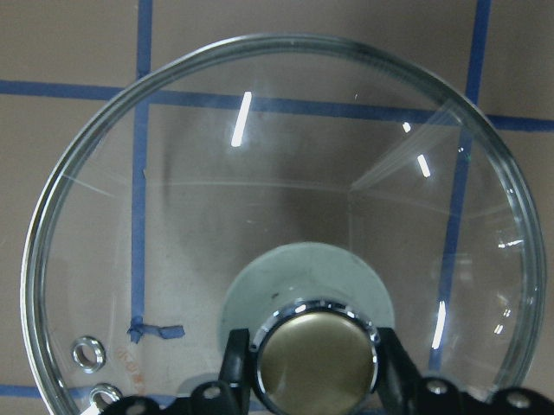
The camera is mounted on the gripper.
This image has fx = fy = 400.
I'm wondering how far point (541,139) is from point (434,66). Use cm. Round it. about 10 cm
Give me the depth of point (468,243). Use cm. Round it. about 31 cm
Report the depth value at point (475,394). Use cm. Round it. about 33 cm
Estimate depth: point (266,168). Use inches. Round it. about 12 in
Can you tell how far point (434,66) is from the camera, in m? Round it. about 0.29 m
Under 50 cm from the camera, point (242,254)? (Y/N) Y
